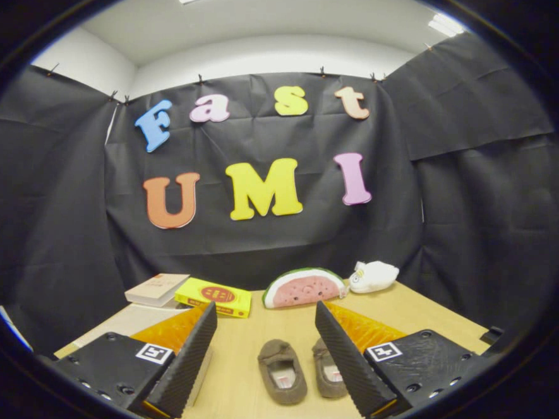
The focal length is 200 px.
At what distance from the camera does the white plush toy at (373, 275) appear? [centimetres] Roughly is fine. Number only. 63
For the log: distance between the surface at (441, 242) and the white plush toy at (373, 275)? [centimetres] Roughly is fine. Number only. 54
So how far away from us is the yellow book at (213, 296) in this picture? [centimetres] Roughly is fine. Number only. 62
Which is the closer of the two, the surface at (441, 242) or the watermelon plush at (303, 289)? watermelon plush at (303, 289)
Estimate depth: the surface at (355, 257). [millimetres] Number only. 991
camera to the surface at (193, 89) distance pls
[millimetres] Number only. 1058
